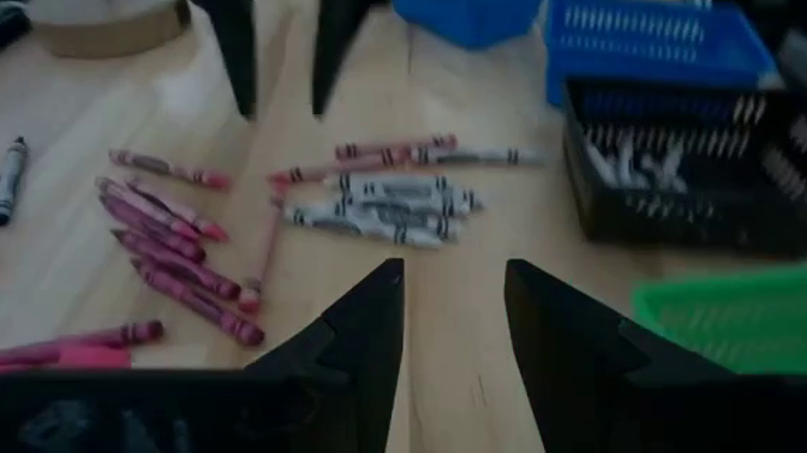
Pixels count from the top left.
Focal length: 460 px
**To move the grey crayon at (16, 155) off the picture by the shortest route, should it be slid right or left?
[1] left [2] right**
[1] left

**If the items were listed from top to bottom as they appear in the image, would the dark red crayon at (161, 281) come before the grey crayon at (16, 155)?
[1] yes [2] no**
[2] no

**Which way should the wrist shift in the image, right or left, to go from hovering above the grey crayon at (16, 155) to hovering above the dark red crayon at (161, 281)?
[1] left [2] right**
[2] right

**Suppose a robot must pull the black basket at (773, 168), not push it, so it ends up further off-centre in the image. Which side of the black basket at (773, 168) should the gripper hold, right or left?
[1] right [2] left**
[1] right

